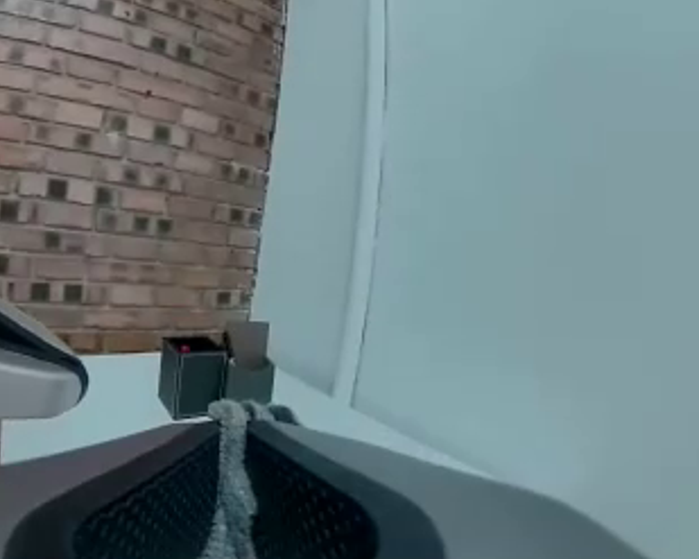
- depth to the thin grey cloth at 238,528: 95 millimeters
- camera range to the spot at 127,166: 633 millimeters
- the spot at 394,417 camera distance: 630 millimeters
